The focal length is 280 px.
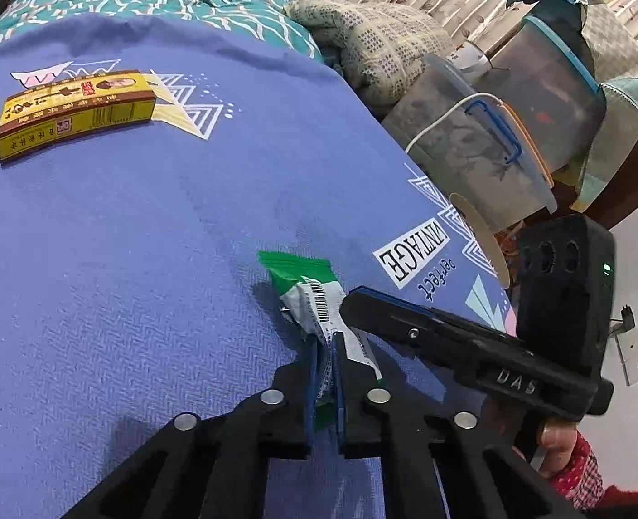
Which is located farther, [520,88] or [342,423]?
[520,88]

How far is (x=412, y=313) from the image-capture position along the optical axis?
12.4cm

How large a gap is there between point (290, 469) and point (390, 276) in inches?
6.20

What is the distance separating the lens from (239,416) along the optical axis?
0.067 metres

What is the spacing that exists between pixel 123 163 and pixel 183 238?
0.071 meters

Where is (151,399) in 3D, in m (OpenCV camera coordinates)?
(-0.067, 0.054, 0.086)

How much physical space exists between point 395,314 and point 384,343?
52mm

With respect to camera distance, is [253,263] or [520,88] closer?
[253,263]

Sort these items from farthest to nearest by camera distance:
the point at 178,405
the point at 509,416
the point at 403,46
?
the point at 403,46 → the point at 509,416 → the point at 178,405

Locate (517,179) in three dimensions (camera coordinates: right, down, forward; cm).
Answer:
(44.3, -18.8, 48.9)

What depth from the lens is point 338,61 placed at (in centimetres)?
62.7

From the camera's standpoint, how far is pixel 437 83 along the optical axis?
50.1 centimetres

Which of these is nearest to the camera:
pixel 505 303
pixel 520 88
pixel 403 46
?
pixel 505 303

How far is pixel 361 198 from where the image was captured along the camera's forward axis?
0.838ft

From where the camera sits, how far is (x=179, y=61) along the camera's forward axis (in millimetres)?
241

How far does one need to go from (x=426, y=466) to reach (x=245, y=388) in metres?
0.087

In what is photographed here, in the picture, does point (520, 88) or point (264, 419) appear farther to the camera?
point (520, 88)

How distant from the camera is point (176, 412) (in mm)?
88

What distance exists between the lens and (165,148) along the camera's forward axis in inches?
6.27

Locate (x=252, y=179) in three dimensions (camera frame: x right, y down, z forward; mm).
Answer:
(-47, -57, 188)

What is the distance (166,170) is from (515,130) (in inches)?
24.54

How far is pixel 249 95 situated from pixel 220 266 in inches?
9.01

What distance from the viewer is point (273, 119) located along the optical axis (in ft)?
0.843
